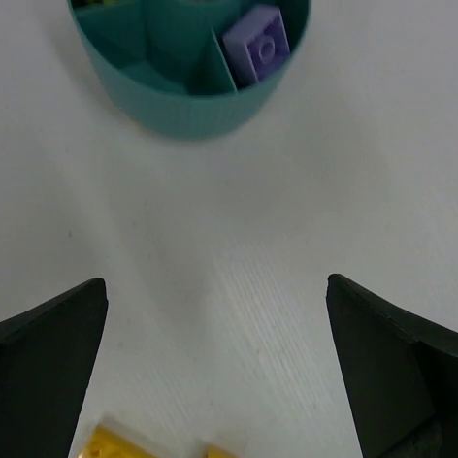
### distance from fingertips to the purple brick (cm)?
~15.0 cm

